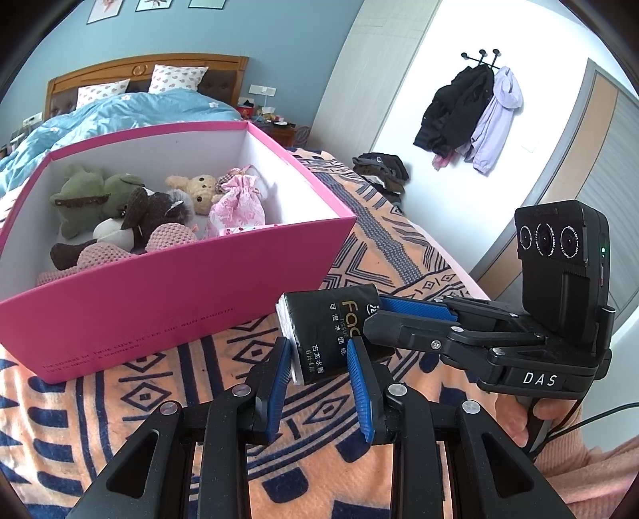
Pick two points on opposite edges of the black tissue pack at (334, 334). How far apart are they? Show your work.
Physical size ≈ 4.6 cm
Edges: (324, 289), (344, 372)
Apparent size = sqrt((344 - 324)^2 + (372 - 289)^2) = 85 px
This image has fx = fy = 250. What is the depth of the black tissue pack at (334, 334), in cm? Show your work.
Depth = focal length * physical size / apparent size = 250 * 4.6 / 85 = 13.5 cm
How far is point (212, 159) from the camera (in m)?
0.290
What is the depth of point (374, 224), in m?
0.409
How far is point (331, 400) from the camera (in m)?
0.192
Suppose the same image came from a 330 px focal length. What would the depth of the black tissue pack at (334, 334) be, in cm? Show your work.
Depth = focal length * physical size / apparent size = 330 * 4.6 / 85 = 17.9 cm
